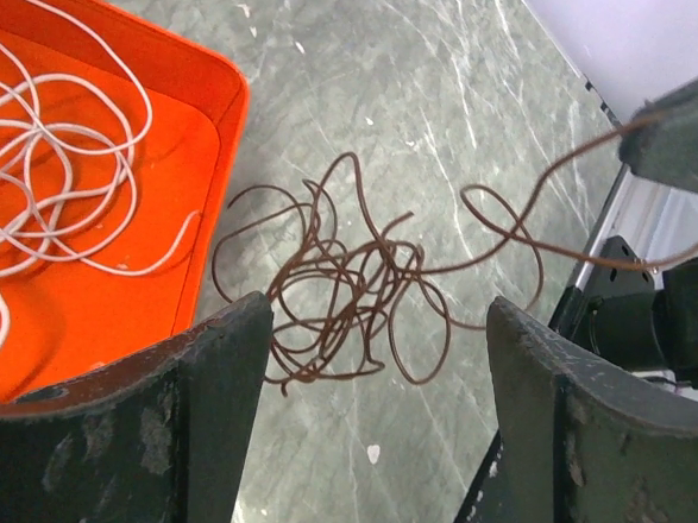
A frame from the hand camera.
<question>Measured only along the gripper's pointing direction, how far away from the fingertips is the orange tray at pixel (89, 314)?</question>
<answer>roughly 0.042 m</answer>
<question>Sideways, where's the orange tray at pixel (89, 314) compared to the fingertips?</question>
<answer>left 0.137 m</answer>
